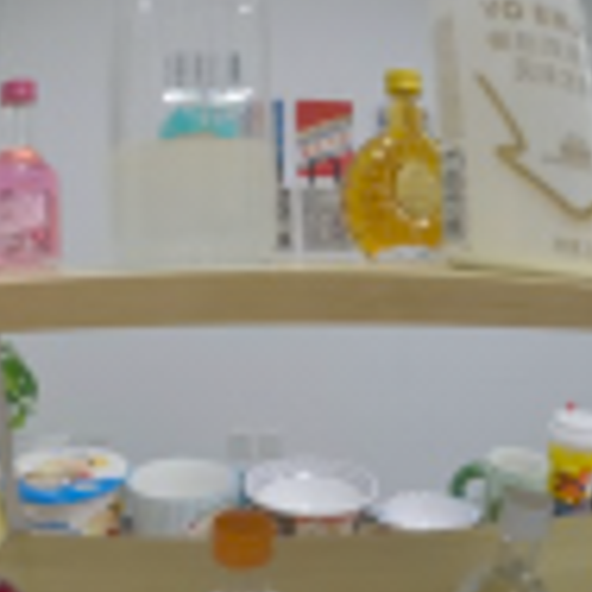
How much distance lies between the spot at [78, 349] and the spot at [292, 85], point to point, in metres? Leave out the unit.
1.262
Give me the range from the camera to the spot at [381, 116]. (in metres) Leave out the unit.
1.981
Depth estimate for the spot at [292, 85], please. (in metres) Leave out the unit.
1.940
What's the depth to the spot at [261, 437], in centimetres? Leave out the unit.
201.8
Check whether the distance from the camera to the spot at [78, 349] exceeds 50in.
Yes.
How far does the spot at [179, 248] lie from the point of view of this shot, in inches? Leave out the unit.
5.1
